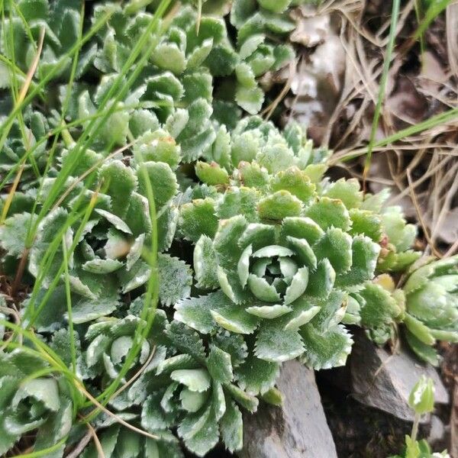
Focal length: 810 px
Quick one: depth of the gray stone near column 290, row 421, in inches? I'd say 7.6 inches.
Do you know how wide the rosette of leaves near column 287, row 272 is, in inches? 1.9 inches
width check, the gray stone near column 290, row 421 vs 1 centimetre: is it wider Yep.
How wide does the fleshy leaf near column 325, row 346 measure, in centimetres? About 1.1 centimetres, judging by the image.
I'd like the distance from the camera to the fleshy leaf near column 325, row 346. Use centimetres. That's 18.5 centimetres.
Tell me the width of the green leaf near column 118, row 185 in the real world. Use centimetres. Something like 0.8 centimetres.
